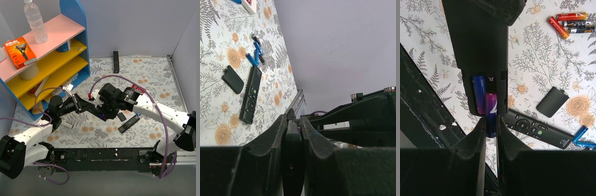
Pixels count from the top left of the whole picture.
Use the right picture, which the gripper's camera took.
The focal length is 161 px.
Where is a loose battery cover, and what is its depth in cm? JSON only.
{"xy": [552, 102], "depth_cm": 31.0}
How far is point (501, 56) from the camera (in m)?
0.110
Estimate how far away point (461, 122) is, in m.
0.339
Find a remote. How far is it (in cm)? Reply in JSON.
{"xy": [481, 49], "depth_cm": 10.7}
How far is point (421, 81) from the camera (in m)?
0.310
